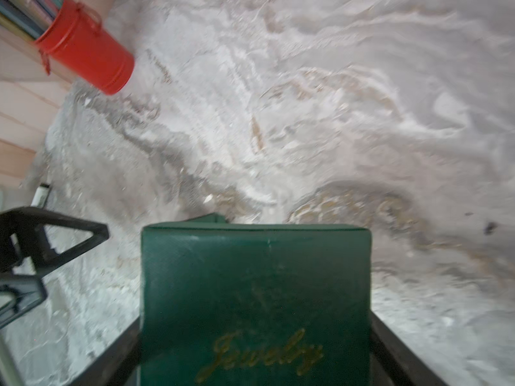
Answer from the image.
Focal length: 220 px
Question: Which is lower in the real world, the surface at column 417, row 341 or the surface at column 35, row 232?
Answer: the surface at column 417, row 341

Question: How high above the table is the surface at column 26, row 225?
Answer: 115 mm

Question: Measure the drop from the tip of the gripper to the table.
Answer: 120 mm

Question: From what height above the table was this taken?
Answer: 219 mm

